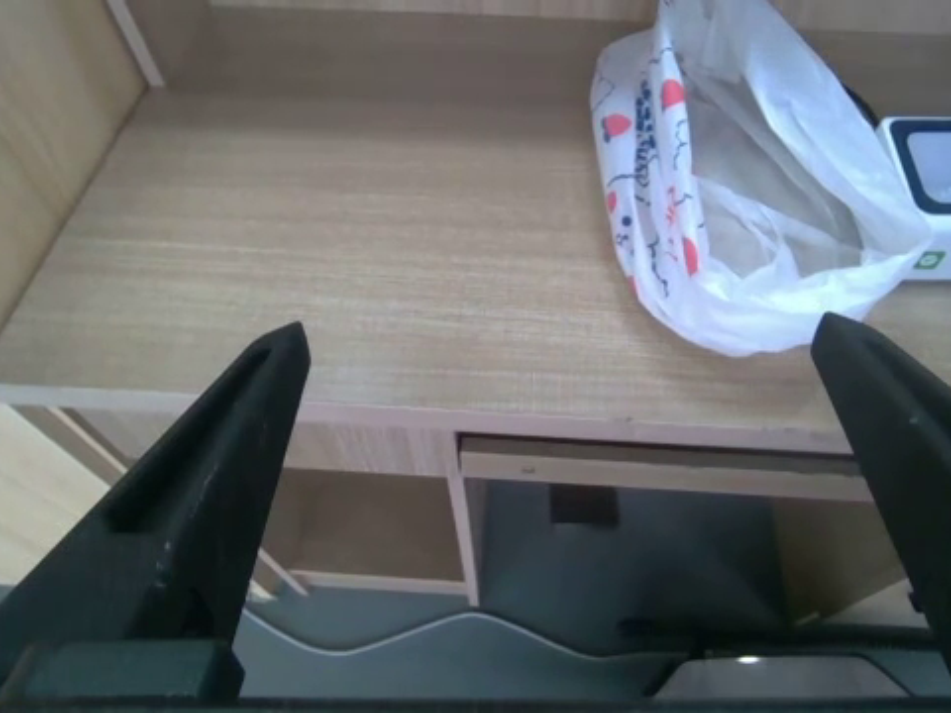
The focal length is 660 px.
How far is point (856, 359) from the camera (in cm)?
11.5
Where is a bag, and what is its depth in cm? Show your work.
Pixel: (736, 199)
Edges: (613, 240), (856, 107)
Apparent size = sqrt((856 - 613)**2 + (240 - 107)**2) = 277 px
Real size ~ 20.1 cm
Distance = focal length * real size / apparent size = 660 * 20.1 / 277 = 47.9 cm
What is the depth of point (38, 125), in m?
0.46
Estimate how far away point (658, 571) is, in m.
1.01
